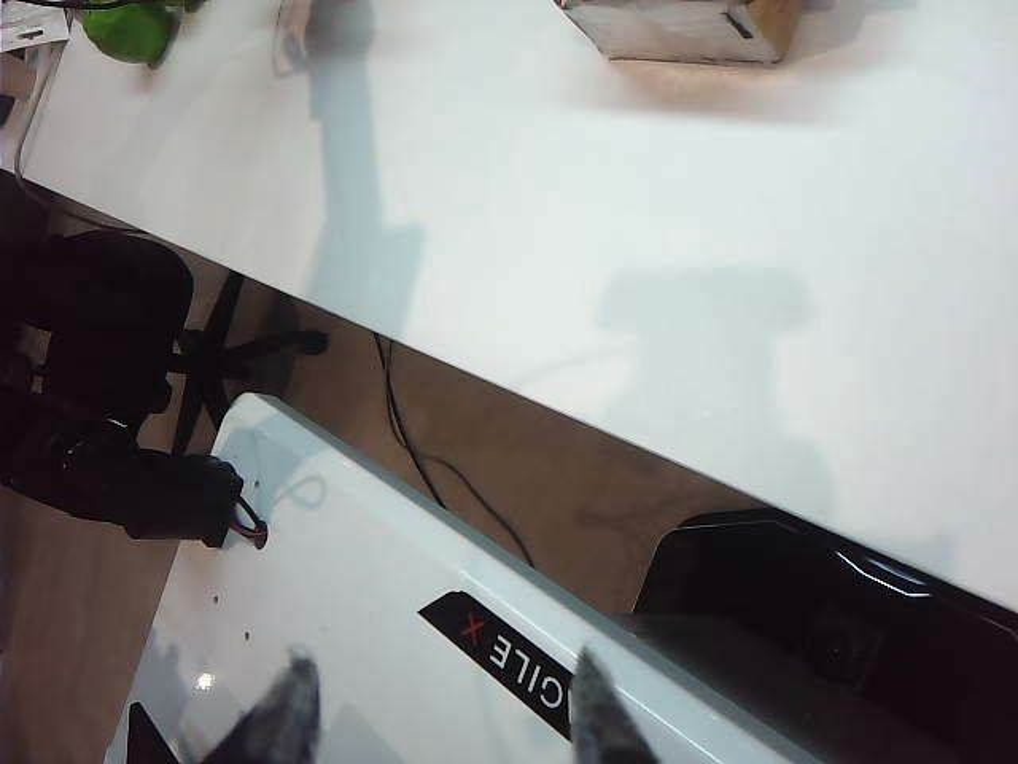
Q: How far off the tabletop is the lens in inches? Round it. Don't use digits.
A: eleven inches
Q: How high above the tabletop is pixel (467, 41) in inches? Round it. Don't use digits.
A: zero inches
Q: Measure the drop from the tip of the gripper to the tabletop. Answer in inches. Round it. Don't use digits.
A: nine inches
